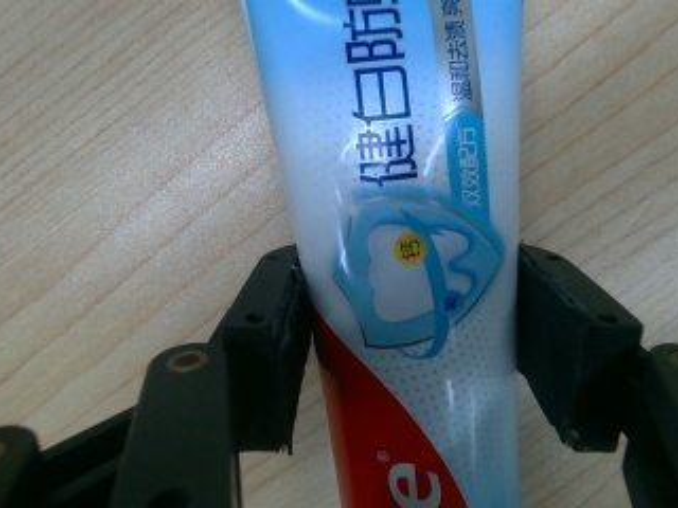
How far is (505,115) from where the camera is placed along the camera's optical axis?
0.072m

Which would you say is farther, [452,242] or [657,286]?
[657,286]

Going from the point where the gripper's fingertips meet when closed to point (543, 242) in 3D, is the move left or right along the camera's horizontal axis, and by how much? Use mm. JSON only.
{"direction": "right", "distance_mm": 32}

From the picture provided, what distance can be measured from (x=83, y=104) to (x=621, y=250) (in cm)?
12.7

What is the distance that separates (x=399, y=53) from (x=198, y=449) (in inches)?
2.72

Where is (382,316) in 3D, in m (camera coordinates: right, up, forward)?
(0.007, -0.010, 0.071)

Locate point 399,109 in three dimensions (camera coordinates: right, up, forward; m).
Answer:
(0.010, 0.023, 0.073)

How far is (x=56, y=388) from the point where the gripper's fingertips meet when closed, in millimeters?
93

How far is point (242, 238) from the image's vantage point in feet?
0.357

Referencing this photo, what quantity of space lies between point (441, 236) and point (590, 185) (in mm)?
51

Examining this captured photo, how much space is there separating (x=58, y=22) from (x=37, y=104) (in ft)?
0.061

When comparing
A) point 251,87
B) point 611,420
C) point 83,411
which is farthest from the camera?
point 83,411

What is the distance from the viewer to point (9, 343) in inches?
4.74

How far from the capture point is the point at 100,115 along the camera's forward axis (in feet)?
0.346

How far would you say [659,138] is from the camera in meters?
0.096

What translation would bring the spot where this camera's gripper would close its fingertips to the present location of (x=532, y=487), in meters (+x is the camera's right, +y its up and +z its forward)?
(0.036, -0.054, 0.004)

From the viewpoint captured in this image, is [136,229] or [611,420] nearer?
[611,420]

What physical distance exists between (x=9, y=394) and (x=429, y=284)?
0.118 metres

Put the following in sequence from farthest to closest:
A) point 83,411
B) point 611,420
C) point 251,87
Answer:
point 83,411, point 251,87, point 611,420

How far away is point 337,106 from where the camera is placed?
0.071 m

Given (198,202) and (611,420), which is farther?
(198,202)

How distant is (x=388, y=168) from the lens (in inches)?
2.78

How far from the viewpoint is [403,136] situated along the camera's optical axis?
7.1 centimetres

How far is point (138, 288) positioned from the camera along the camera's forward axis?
114mm

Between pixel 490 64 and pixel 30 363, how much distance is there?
5.08 inches

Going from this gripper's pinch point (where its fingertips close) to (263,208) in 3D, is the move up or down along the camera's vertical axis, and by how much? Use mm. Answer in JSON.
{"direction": "up", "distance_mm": 18}

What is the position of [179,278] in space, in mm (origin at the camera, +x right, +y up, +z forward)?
(-38, -6, 112)
